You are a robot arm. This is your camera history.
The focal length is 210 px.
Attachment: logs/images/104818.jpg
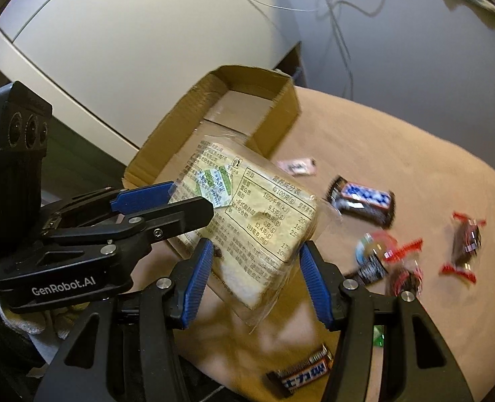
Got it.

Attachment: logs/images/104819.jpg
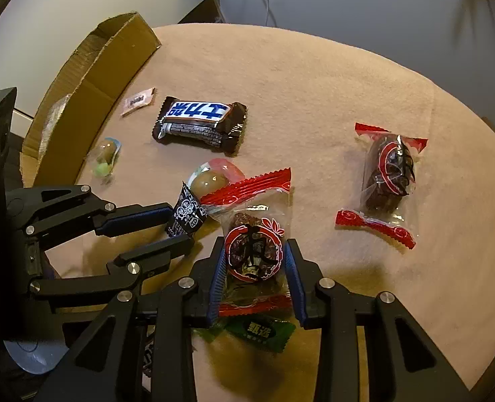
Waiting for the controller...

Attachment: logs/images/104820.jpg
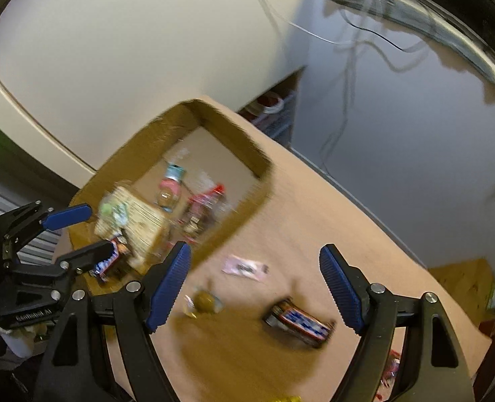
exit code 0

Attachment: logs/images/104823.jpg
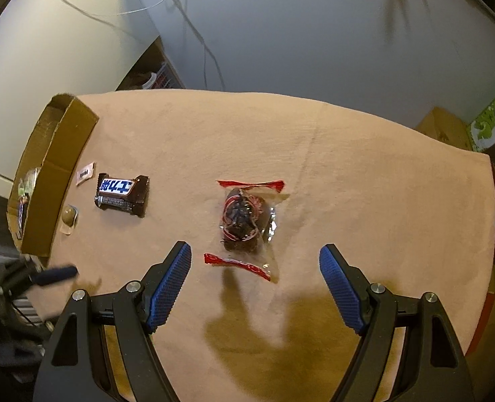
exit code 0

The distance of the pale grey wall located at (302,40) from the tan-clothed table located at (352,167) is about 0.480 metres.
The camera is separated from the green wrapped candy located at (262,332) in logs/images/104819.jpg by 0.120 metres.
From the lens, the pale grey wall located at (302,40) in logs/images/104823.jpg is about 0.420 metres away.
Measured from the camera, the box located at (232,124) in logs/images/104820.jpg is 0.224 metres away.
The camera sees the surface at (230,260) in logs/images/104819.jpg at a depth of 0.109 metres.
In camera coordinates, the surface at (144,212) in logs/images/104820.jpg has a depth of 0.224 metres.
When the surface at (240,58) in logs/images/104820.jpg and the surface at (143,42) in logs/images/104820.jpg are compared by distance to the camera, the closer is the surface at (143,42) in logs/images/104820.jpg.
